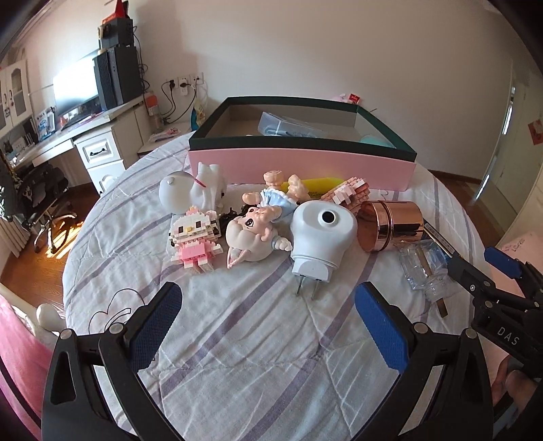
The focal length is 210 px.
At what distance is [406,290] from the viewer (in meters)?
0.142

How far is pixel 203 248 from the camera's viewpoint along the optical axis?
0.154 m

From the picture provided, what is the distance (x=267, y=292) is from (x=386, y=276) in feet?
0.335

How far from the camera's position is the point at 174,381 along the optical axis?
9.6 cm

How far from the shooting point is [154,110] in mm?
1069

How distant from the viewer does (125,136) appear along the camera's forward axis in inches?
33.88

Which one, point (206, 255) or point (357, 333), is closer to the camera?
point (357, 333)

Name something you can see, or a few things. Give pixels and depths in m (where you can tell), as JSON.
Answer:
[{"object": "white round lamp", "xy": [175, 196], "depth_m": 0.185}, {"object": "open pink box", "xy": [302, 164], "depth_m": 0.228}, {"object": "rose-gold cylinder", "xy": [390, 225], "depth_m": 0.149}, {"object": "big-headed pink-haired doll", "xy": [252, 234], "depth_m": 0.151}, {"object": "pink brick model", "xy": [346, 193], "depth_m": 0.161}, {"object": "clear plastic packet", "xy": [288, 127]}]

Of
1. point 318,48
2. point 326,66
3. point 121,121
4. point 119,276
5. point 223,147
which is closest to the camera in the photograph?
point 119,276

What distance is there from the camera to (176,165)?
28.1cm

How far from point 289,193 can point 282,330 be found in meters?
0.100

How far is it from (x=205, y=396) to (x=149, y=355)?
58 millimetres

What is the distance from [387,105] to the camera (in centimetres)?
124.4

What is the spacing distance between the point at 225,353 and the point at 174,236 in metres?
0.098

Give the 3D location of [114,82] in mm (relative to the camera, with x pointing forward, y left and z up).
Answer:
(710, 831, 769)

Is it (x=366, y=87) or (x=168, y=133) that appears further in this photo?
(x=366, y=87)

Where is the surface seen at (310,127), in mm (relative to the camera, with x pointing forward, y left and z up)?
(274, -62, 138)

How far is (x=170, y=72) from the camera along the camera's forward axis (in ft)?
3.269
